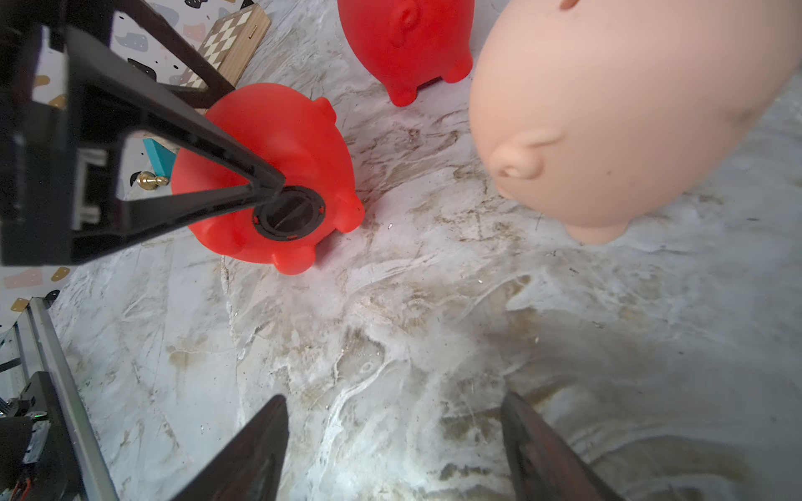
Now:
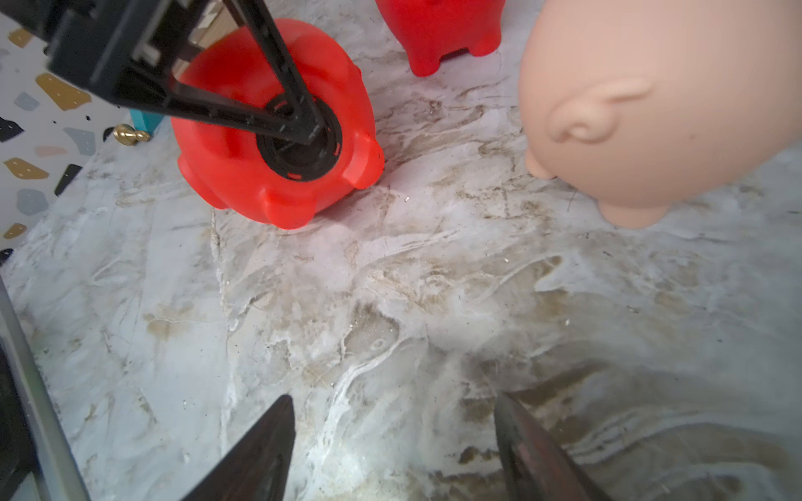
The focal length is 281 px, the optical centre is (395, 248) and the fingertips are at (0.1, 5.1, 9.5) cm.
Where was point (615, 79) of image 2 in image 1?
[533, 127]
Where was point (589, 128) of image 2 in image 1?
[518, 169]
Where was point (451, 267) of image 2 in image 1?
[430, 290]
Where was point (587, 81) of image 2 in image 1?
[513, 127]
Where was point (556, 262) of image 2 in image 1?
[525, 281]
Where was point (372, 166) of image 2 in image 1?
[354, 216]
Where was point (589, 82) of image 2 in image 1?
[514, 129]
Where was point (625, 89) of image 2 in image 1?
[539, 138]
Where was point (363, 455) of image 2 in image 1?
[355, 473]
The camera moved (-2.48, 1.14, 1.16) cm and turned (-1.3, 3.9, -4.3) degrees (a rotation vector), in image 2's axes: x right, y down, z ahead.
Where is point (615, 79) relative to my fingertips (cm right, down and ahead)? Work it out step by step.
Match in image 1: (533, 127)
Lens distortion: small
Without the rotation = (533, 127) rotated by (1.3, -3.9, 4.3) degrees = (520, 133)
Parallax in x = 520 - 615 = -95 px
Pixels from centre = 520 - 395 = 125 px
Depth = (focal length * move right - pixels from centre * move ahead) / parallax = (281 * (-2.48) - 125 * 1.16) / (-95) = (-696.88 - 145) / (-95) = -841.88 / (-95) = 8.9 cm
Right of the camera ~ 7.0 cm
Down from the camera ~ -5.0 cm
From the fingertips = (right, down, depth) - fingertips = (7.0, -5.0, 8.9) - (0.1, 5.1, 9.5) = (6.9, -10.1, -0.6) cm
Between the fingers? no
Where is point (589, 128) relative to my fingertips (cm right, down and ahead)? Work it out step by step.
Match in image 1: (518, 169)
Lens distortion: small
Without the rotation = (518, 169) rotated by (1.3, -3.9, 4.3) degrees = (502, 173)
Parallax in x = 502 - 589 = -87 px
Pixels from centre = 502 - 395 = 107 px
Depth = (focal length * move right - pixels from centre * move ahead) / parallax = (281 * (-2.48) - 107 * 1.16) / (-87) = (-696.88 - 124.12) / (-87) = -821 / (-87) = 9.4 cm
Right of the camera ~ 6.5 cm
Down from the camera ~ -3.8 cm
From the fingertips = (right, down, depth) - fingertips = (6.5, -3.8, 9.4) - (0.1, 5.1, 9.5) = (6.4, -8.9, -0.1) cm
Between the fingers? no
